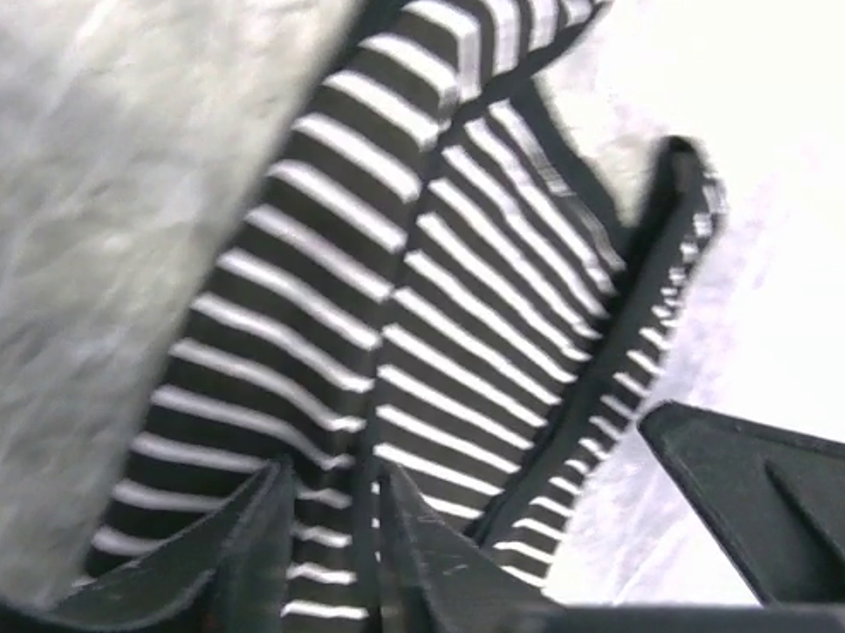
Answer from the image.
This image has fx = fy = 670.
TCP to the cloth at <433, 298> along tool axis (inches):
2
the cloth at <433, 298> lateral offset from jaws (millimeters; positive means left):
-25
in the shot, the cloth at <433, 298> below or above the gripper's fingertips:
above
